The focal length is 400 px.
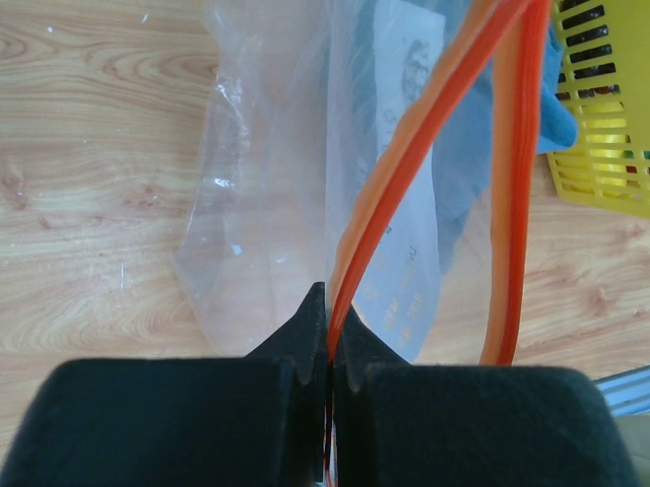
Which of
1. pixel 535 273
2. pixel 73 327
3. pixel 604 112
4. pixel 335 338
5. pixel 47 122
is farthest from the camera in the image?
pixel 535 273

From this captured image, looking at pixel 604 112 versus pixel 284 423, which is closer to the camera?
pixel 284 423

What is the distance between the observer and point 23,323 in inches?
11.98

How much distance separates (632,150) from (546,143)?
133mm

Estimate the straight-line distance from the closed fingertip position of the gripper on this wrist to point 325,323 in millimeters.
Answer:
43

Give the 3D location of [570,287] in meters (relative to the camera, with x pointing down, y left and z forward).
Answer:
(0.052, -0.303, 0.498)

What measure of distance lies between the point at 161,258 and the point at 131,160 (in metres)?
0.082

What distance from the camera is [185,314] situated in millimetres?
345

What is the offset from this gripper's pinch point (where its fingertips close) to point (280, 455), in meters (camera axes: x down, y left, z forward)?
(0.000, 0.004, -0.115)

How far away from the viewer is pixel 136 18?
0.971ft

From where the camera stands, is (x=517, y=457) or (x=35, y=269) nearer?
(x=517, y=457)

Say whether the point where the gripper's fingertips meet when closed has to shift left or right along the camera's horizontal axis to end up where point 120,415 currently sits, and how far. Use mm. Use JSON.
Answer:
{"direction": "left", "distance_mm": 16}

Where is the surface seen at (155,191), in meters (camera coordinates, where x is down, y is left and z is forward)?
(-0.045, 0.142, 0.321)

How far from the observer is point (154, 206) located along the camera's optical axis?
322 millimetres

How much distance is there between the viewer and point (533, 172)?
1.462 ft

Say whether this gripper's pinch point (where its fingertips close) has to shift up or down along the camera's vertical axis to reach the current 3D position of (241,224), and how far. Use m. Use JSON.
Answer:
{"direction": "up", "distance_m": 0.038}

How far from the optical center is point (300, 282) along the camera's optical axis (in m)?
0.375

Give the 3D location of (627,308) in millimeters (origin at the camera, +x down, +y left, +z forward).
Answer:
(86, -410, 543)

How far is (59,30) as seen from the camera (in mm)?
282

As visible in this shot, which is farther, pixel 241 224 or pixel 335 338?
pixel 241 224

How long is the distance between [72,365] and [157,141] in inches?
12.52

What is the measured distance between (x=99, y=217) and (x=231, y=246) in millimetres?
105

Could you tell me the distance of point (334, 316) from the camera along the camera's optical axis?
0.111 metres

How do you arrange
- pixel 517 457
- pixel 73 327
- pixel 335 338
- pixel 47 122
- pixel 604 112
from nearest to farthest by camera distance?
pixel 517 457 < pixel 335 338 < pixel 47 122 < pixel 73 327 < pixel 604 112

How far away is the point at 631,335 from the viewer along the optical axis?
55.5 centimetres

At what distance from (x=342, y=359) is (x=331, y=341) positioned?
0.014m

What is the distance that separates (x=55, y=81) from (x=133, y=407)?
0.342 m
